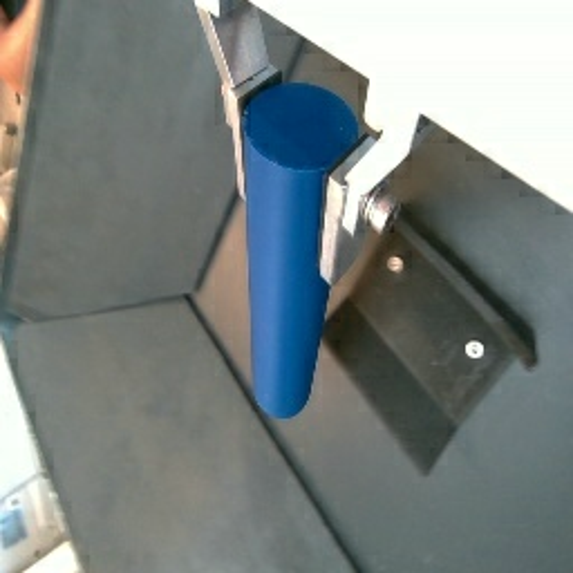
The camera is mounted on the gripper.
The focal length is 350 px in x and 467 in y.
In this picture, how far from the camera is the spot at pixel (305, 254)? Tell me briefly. The spot at pixel (305, 254) sits 13.8 centimetres from the camera.
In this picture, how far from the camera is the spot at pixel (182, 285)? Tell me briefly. The spot at pixel (182, 285) sits 43.5 centimetres from the camera.
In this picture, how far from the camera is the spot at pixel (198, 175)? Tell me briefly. The spot at pixel (198, 175) sits 37.8 centimetres from the camera.
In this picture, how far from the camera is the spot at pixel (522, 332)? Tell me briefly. The spot at pixel (522, 332) sits 22.4 centimetres from the camera.
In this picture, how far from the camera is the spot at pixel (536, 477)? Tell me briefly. The spot at pixel (536, 477) sits 25.0 centimetres from the camera.
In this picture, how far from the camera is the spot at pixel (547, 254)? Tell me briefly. The spot at pixel (547, 254) sits 23.8 centimetres from the camera.
